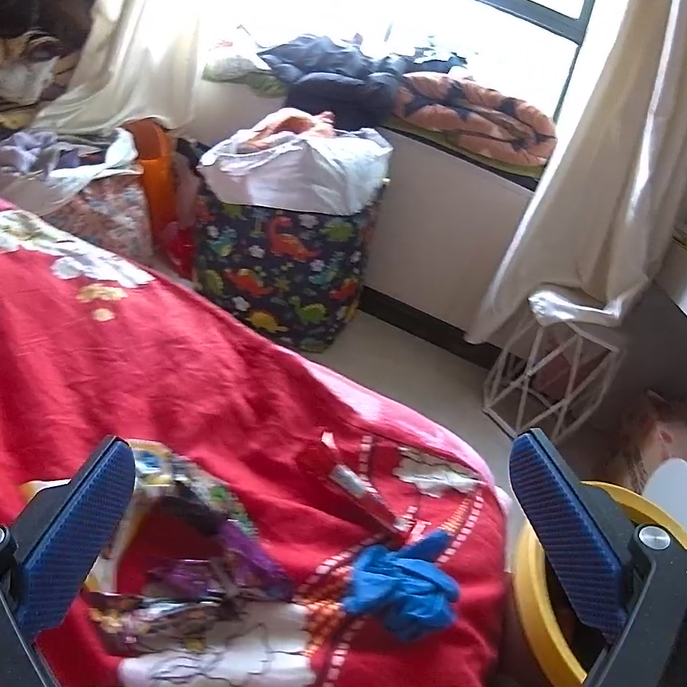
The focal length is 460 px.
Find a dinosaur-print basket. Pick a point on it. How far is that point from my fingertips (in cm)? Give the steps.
Where the fingertips would meet: pixel (315, 436), depth ≈ 13.1 cm
Dinosaur-print basket: pixel (277, 270), depth ≈ 123.1 cm
Ahead = object depth − fingertip depth = 123.1 − 13.1 = 110.0 cm
Right of the fingertips ≈ -10.4 cm
Down from the fingertips ≈ -15.8 cm
Straight-line distance = √(ahead² + right² + down²) = √(110.0² + (-10.4)² + (-15.8)²) = 111.6 cm
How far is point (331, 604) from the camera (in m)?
0.233
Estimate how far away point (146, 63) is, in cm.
143.4
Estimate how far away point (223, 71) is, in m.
1.535
